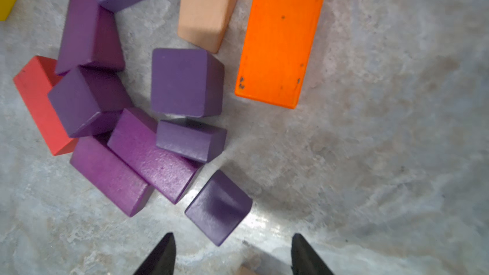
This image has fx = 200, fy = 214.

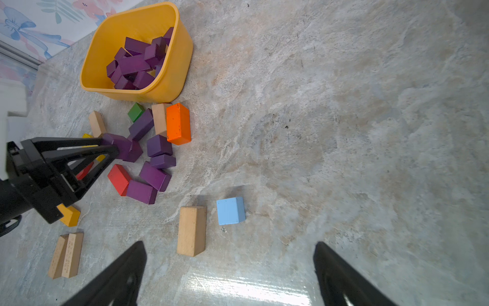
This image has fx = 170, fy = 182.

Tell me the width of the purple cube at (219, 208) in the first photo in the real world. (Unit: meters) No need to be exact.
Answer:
0.03 metres.
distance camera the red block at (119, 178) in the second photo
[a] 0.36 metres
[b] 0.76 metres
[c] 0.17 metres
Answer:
a
